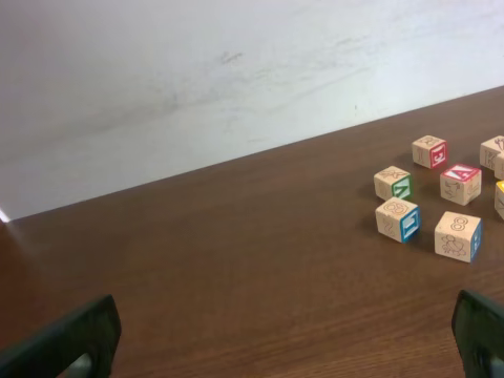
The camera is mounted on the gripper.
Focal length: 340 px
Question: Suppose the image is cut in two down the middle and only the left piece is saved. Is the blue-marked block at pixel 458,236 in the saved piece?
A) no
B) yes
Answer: A

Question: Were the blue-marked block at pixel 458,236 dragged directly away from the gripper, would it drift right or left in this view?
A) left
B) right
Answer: B

